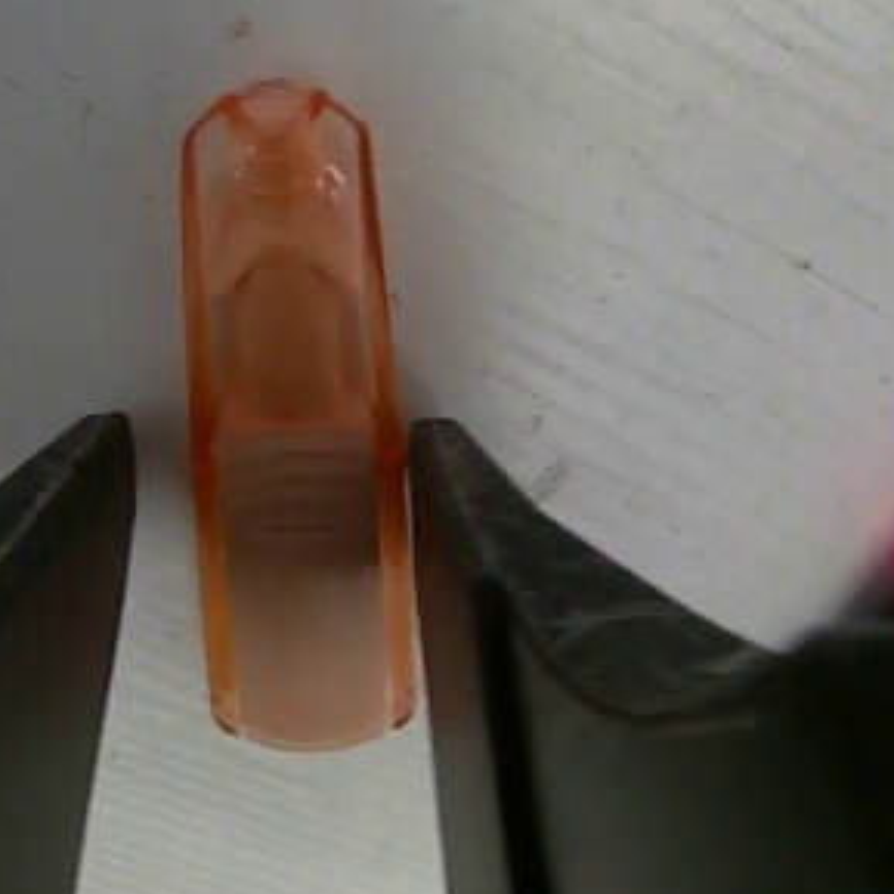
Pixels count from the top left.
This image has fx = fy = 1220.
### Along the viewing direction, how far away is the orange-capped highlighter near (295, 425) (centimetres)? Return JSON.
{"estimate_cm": 13.7}

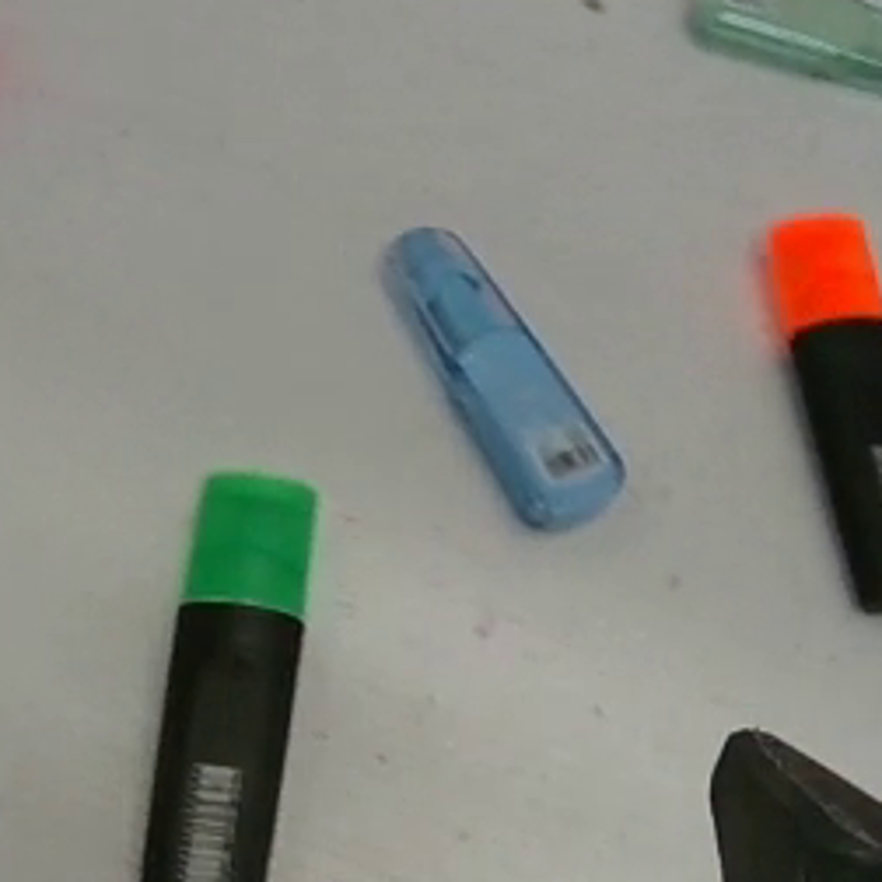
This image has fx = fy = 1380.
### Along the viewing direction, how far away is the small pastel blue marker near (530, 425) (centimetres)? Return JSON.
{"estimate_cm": 31.7}

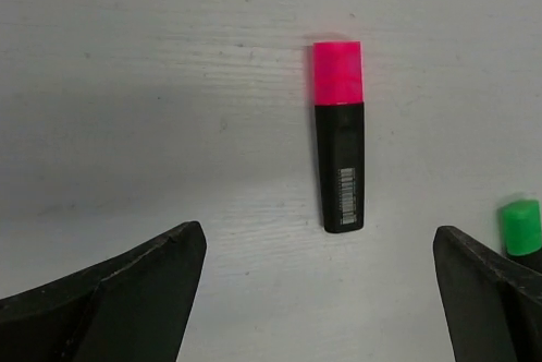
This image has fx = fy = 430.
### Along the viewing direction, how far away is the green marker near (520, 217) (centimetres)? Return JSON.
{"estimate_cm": 28.3}

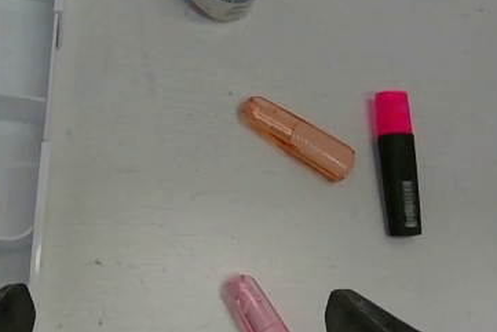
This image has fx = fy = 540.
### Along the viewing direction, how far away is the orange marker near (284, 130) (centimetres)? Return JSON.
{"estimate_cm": 36.0}

